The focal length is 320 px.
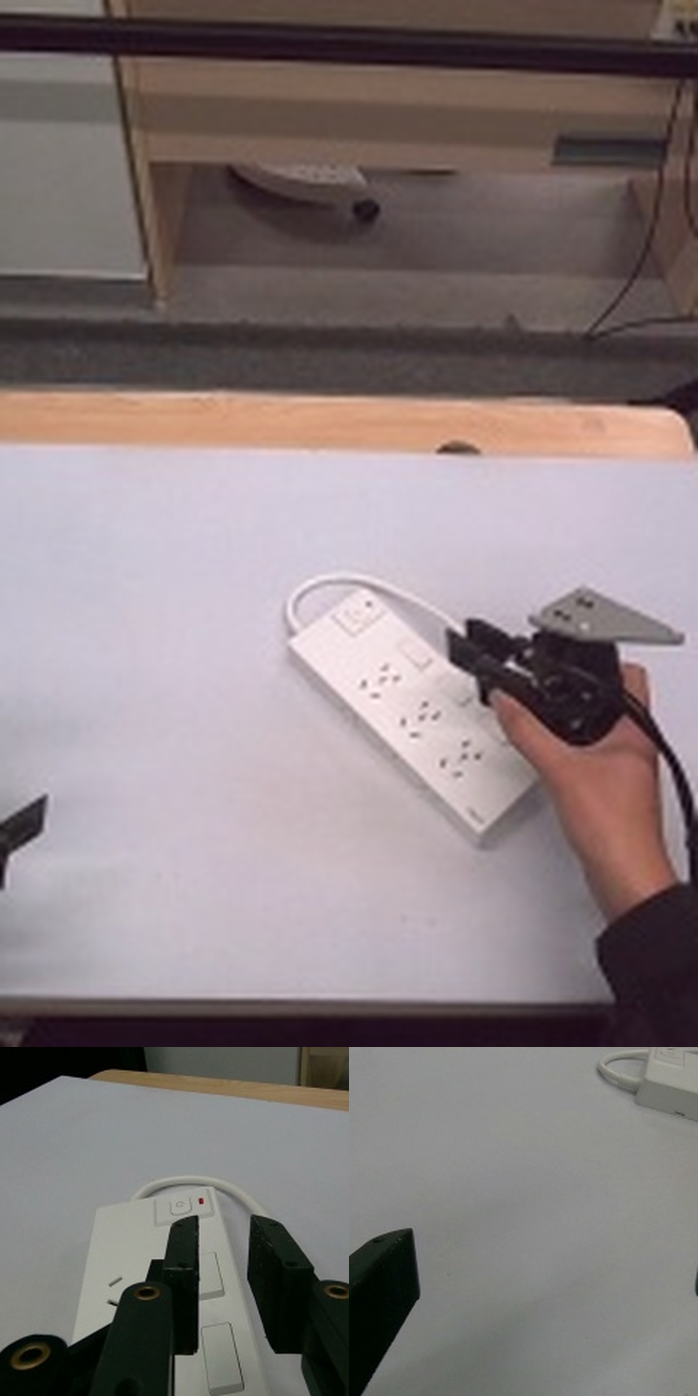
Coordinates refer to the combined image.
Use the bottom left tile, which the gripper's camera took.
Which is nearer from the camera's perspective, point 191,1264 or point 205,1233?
point 191,1264

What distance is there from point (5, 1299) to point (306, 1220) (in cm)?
20.7

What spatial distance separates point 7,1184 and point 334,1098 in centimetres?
37.6

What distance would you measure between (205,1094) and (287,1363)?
343mm

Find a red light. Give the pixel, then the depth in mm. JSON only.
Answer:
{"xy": [201, 1201], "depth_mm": 205}

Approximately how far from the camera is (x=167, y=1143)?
1.072 ft

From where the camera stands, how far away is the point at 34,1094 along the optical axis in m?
0.539

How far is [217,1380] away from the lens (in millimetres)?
125

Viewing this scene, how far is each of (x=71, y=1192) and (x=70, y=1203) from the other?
0.015 metres

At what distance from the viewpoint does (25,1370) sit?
0.192 ft

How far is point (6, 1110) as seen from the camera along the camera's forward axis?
0.505 m

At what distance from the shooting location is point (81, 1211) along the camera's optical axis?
269 millimetres

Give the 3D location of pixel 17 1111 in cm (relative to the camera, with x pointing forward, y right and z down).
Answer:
(48.7, -23.2, -16.4)

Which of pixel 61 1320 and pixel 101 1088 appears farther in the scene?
pixel 101 1088

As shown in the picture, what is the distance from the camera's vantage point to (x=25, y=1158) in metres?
0.366

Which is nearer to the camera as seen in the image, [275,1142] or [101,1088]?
[275,1142]

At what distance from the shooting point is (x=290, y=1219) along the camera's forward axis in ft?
0.703

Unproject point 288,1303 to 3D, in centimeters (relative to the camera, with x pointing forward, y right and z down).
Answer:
(6.3, 2.3, 1.7)
